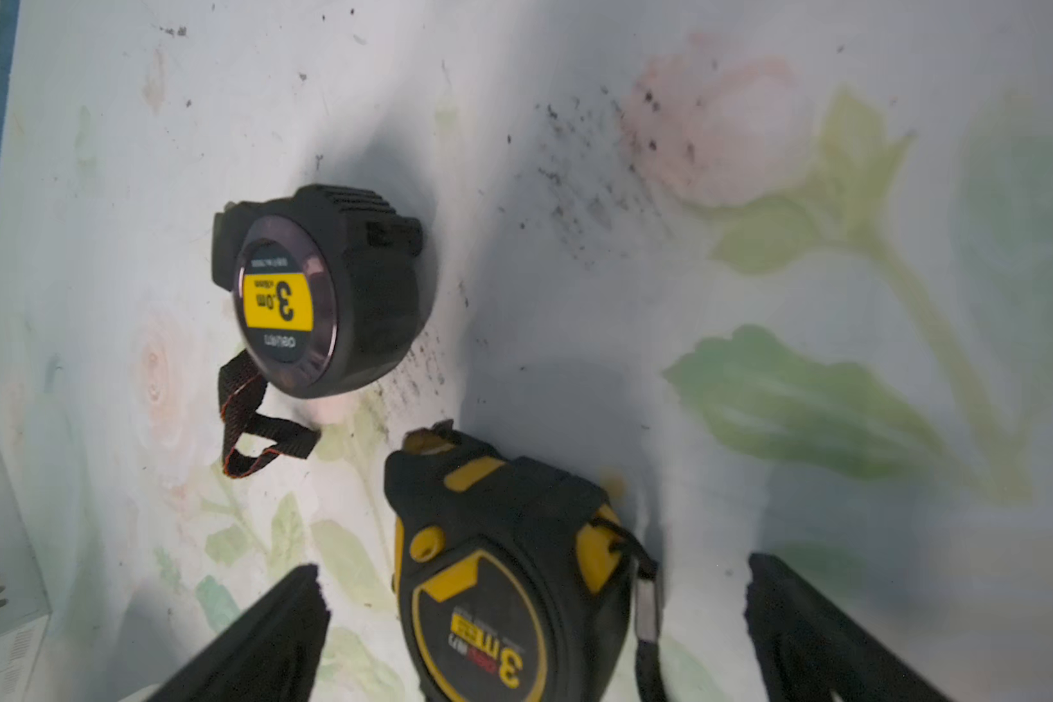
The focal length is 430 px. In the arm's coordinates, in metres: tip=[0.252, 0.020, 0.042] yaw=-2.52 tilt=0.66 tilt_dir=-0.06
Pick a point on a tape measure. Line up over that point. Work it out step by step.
Tape measure: at (515, 553)
Going straight down, the gripper lands at: (527, 578)
Offset right in the picture: about -0.002 m
Offset up in the picture: about 0.005 m
Picture right, in the arm's axes = (cos(yaw), sin(yaw)) = (cos(-2.52), sin(-2.52)) = (-0.813, -0.582)
Picture up, in the arm's axes = (-sin(yaw), cos(yaw)) = (0.582, -0.813)
Move = offset right * picture right + offset up * picture up = -0.002 * (-0.813, -0.582) + 0.005 * (0.582, -0.813) = (0.005, -0.003) m
Target = tip + move = (0.252, 0.020) + (0.005, -0.003) = (0.257, 0.017) m
Distance to move = sqrt(0.005^2 + (-0.003)^2) = 0.006 m
Lined up before the move (within 0.02 m)? 0.006 < 0.02, so yes
